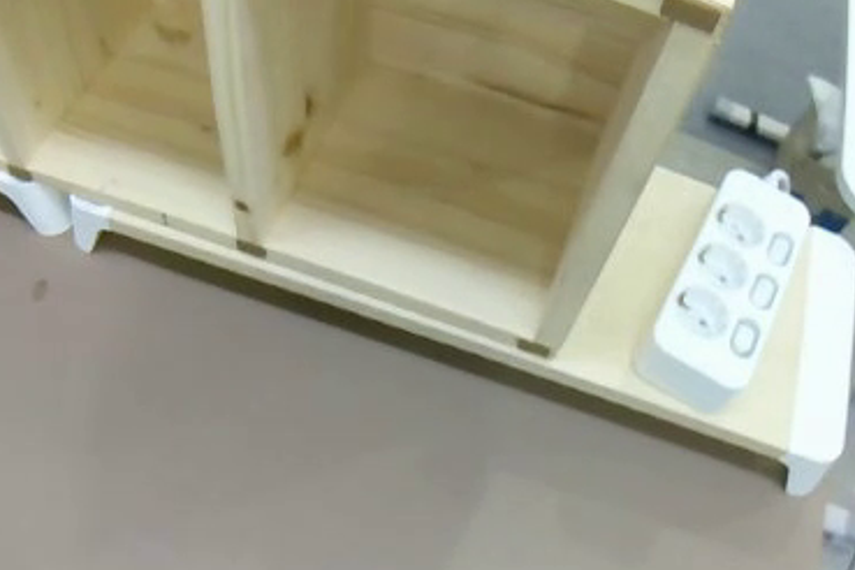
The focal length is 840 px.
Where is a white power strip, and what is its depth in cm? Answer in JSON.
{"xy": [700, 355], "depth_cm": 50.1}
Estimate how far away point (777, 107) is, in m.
1.999
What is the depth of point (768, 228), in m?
0.559
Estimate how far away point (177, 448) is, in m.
0.513
